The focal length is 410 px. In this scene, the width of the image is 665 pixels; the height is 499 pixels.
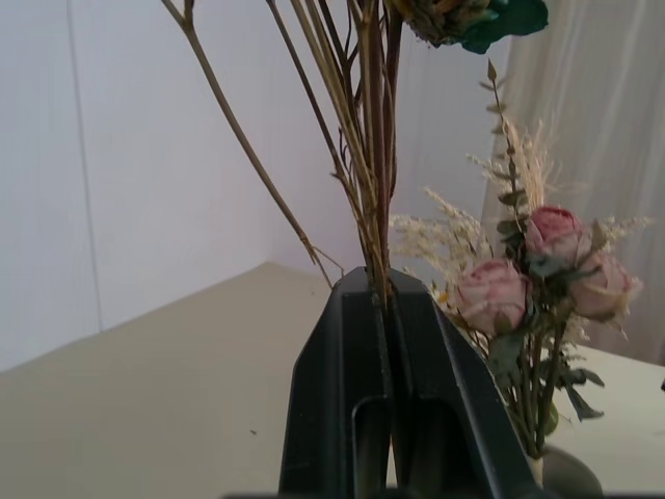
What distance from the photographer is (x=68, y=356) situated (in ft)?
1.690

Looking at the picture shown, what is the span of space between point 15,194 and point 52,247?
78 millimetres

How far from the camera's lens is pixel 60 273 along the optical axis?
0.529 metres

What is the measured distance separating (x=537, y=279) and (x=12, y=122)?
544 millimetres

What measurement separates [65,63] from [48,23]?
0.043 m

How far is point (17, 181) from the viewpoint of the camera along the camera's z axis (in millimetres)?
465

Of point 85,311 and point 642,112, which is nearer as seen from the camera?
point 85,311

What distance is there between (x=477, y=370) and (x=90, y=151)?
60.2 cm

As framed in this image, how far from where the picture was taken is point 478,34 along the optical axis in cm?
8.5

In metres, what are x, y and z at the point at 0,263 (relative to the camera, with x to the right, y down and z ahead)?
(-0.381, 0.014, 0.464)

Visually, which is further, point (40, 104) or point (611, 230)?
point (40, 104)

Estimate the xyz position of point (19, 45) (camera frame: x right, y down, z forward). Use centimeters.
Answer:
(-34.2, -22.5, 44.2)

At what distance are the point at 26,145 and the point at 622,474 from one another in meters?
0.730

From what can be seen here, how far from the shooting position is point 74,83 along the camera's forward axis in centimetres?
50.1

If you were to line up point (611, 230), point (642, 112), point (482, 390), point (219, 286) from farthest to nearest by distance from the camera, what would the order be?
point (642, 112), point (219, 286), point (611, 230), point (482, 390)

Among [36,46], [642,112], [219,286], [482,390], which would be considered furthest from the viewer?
[642,112]

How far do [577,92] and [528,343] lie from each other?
3.595 ft

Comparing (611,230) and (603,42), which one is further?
(603,42)

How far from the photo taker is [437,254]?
0.879 ft

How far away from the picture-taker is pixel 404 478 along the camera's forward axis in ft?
0.222

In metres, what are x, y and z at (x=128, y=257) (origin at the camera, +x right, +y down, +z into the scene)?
(-0.309, 0.009, 0.618)

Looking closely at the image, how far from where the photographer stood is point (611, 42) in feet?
3.288

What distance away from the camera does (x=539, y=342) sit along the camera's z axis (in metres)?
0.240
